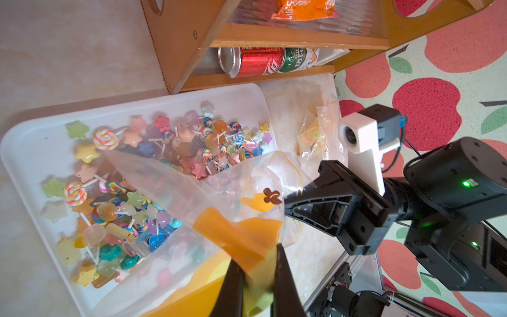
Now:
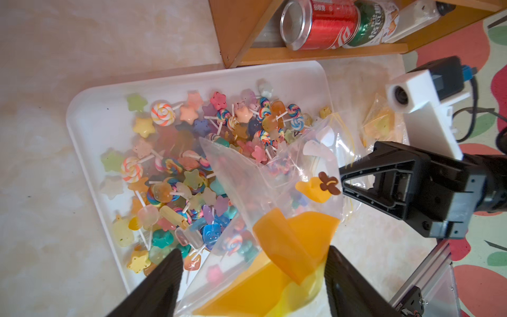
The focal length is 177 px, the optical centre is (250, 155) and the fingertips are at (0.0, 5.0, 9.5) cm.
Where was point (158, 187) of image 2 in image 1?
[102, 208]
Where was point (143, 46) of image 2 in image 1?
[82, 76]
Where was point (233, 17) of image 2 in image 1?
[174, 46]
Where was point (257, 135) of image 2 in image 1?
[199, 153]
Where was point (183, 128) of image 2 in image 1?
[127, 151]
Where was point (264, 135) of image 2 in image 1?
[206, 152]
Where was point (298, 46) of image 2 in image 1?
[234, 74]
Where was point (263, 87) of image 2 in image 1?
[205, 109]
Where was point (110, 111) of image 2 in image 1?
[48, 140]
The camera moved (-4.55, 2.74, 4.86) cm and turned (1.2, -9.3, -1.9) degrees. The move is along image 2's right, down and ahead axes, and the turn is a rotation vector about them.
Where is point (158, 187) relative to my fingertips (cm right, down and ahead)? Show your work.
Same point in image 1: (102, 208)
Lens distortion: small
Corrected for the turn = (102, 208) rotated by (-1.2, 9.3, 1.9) degrees = (143, 202)
Shift in x = 143 − 158 = -15 px
Pixels from centre = 143 − 250 = -107 px
Depth = (focal length × move right − pixels from centre × move ahead) / shift = (177 × (-4.55) − (-107) × 4.86) / (-15) = (-805.35 − (-520.02)) / (-15) = -285.33 / (-15) = 19.0 cm
Right of the camera ≈ -9.8 cm
Down from the camera ≈ 3.2 cm
Offset = (right, down, depth) − fingertips = (-9.8, 3.2, 19.0) − (0.0, 5.0, 9.5) = (-9.8, -1.8, 9.5) cm
If I closed now, would that point be between the fingertips? no
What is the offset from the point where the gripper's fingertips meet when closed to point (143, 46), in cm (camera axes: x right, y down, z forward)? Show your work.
Same point in image 1: (82, 76)
Lens distortion: small
Corrected for the turn = (82, 76) rotated by (-1.2, 9.3, 1.9) degrees = (133, 85)
Shift in y = 85 − 46 = 39 px
Pixels from centre = 85 − 155 = -70 px
Depth = (focal length × move down − pixels from centre × move ahead) / shift = (177 × 2.74 − (-70) × 4.86) / 39 = (484.98 − (-340.2)) / 39 = 825.18 / 39 = 21.2 cm
Right of the camera ≈ -12.7 cm
Down from the camera ≈ -12.2 cm
Offset = (right, down, depth) − fingertips = (-12.7, -12.2, 21.2) − (0.0, 5.0, 9.5) = (-12.7, -17.2, 11.7) cm
If I closed now, would that point be between the fingertips? no
